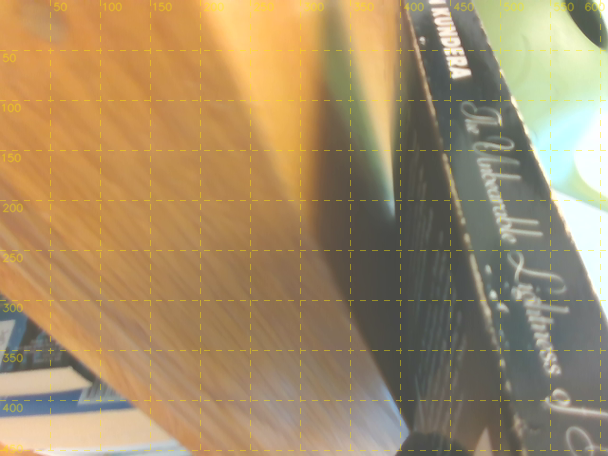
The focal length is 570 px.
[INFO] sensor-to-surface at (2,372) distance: 0.294 m
